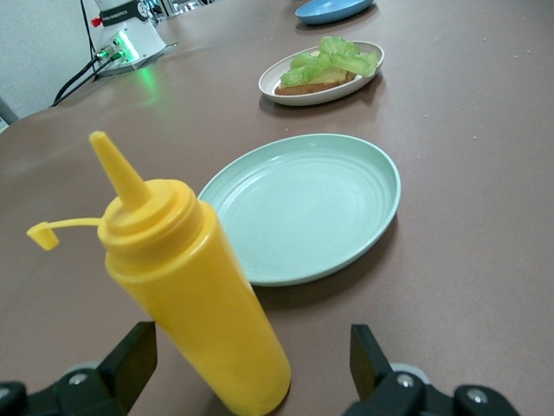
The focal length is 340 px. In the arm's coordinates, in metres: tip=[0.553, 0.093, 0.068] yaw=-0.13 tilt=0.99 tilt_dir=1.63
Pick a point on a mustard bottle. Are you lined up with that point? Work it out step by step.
Mustard bottle: pixel (170, 256)
Where the gripper would land if lowered straight down: (257, 331)
Error right in the image ≈ -0.007 m
Error up in the image ≈ -0.009 m (measured parallel to the ground, though from here the point appears above the landing spot)
Image right, in the arm's axes = (cos(yaw), sin(yaw)) = (cos(-0.13), sin(-0.13)) = (0.992, -0.130)
Image up, in the arm's axes = (-sin(yaw), cos(yaw)) = (0.130, 0.992)
Move = error right × image right + error up × image up = -0.007 × (0.992, -0.130) + (-0.009) × (0.130, 0.992) = (-0.008, -0.008) m
Goal = tip + move = (0.553, 0.093) + (-0.008, -0.008) = (0.545, 0.085) m
Distance to move = √((-0.008)² + (-0.008)²) = 0.011 m
Lined up (within 0.02 m)? 0.011 < 0.02, so yes
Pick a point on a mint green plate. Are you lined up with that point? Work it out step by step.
Mint green plate: pixel (303, 204)
Where the gripper would land if lowered straight down: (257, 331)
Error right in the image ≈ 0.018 m
Error up in the image ≈ 0.165 m
Image right, in the arm's axes = (cos(yaw), sin(yaw)) = (cos(-0.13), sin(-0.13)) = (0.992, -0.130)
Image up, in the arm's axes = (-sin(yaw), cos(yaw)) = (0.130, 0.992)
Move = error right × image right + error up × image up = 0.018 × (0.992, -0.130) + 0.165 × (0.130, 0.992) = (0.039, 0.161) m
Goal = tip + move = (0.553, 0.093) + (0.039, 0.161) = (0.592, 0.254) m
Distance to move = √(0.039² + 0.161²) = 0.166 m
Lined up (within 0.02 m)? 0.166 ≥ 0.02, so no
